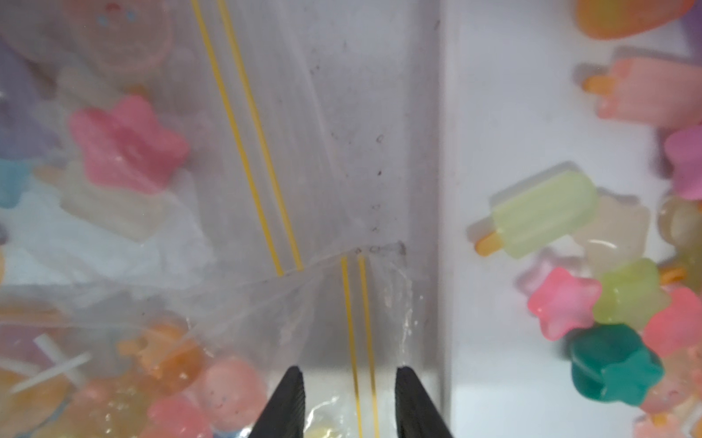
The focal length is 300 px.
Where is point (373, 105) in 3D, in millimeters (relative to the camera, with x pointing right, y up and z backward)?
(6, 29, -82)

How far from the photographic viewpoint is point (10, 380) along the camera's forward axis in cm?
9.2

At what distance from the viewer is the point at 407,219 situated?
90mm

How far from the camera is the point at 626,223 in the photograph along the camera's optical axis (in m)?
0.085

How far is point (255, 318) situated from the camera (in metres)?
0.099

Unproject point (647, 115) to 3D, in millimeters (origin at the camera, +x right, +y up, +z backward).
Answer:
(78, 26, -77)

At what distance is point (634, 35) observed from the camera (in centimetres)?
7.3

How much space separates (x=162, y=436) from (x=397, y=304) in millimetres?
85

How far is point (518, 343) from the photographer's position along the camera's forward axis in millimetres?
98

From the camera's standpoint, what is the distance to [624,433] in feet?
0.355

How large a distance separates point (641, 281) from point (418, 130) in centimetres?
7.8

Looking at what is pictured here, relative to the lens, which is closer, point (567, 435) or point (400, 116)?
point (400, 116)

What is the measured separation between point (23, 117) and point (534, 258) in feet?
0.466

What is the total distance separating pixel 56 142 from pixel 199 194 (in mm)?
35

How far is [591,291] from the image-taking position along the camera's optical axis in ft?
0.289

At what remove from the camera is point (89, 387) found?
92 millimetres

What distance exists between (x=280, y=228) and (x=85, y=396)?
7.7cm

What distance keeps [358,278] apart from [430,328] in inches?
1.15

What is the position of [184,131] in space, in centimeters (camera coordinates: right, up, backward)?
(-4.4, 2.2, -7.9)

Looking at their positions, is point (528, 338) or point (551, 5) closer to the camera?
point (551, 5)
